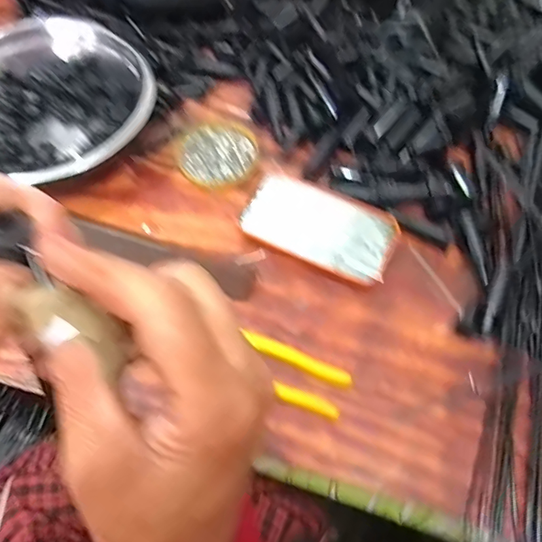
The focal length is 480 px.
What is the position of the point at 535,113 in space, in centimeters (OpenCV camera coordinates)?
(27.7, -16.5, 49.9)

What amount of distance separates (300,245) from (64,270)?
1.025 ft

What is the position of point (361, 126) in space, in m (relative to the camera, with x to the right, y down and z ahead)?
(0.094, -0.151, 0.498)

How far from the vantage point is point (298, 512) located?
54.5cm

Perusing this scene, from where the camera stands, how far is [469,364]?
15.90 inches

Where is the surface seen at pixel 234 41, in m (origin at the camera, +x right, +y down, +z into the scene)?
(-0.045, -0.277, 0.576)

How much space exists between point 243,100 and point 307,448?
383 mm

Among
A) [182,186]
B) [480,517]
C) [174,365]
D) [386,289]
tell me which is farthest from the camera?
[182,186]

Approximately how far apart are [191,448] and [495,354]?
0.330m

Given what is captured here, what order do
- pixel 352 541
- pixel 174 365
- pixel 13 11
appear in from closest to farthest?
1. pixel 174 365
2. pixel 13 11
3. pixel 352 541

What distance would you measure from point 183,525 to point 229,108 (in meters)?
0.474

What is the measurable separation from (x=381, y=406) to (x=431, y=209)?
0.194 meters

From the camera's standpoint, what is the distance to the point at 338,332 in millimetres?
424

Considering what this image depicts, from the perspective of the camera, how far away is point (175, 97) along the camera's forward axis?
1.797 feet

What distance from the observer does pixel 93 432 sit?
0.158 metres

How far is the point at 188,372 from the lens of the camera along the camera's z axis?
0.499 ft

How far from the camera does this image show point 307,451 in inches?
14.81

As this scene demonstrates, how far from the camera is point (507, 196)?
1.562ft

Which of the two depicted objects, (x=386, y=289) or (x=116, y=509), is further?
(x=386, y=289)

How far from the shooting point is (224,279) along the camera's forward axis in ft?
1.450

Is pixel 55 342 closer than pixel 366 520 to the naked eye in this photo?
Yes

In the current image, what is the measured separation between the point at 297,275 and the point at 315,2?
341 millimetres

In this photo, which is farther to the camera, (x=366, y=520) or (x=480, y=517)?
(x=366, y=520)
